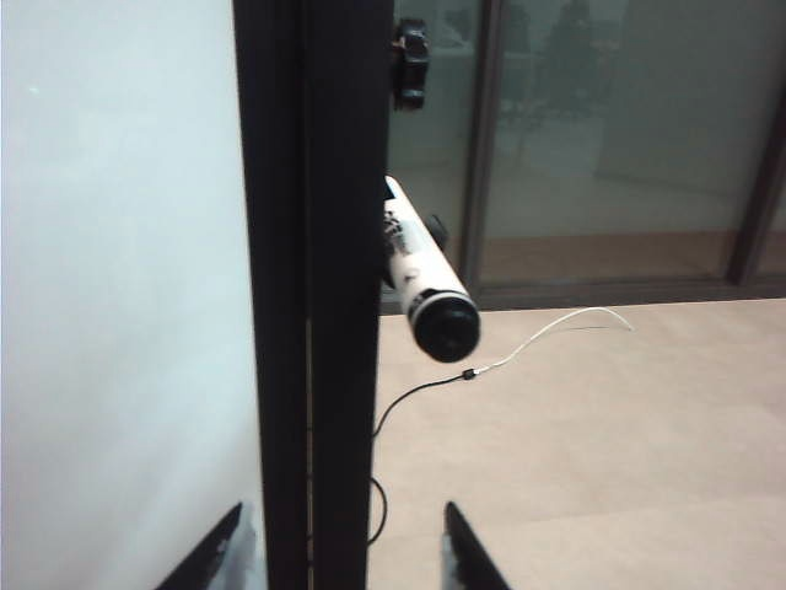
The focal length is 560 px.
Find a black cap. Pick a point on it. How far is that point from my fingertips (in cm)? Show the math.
Where the fingertips would meet: at (347, 510), depth: about 9.6 cm
Black cap: at (446, 326), depth: about 12.1 cm
Forward = object depth - fingertip depth = 12.1 - 9.6 = 2.5 cm
Right of the fingertips: about 1.9 cm
Down from the fingertips: about -3.0 cm
Straight-line distance = sqrt(forward^2 + right^2 + down^2) = sqrt(2.5^2 + 1.9^2 + (-3.0)^2) = 4.3 cm
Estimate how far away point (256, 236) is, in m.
0.16
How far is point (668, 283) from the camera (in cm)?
200.7
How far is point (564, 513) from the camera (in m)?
1.22
